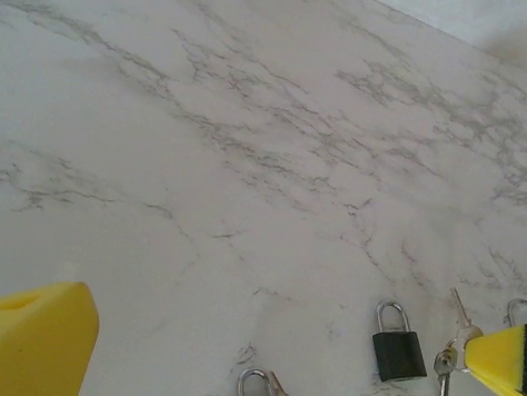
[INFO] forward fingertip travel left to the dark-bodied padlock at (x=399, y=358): 110 millimetres.
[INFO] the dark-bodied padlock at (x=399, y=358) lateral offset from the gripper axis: Right by 52 millimetres.
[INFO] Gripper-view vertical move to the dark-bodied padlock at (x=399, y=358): Down.
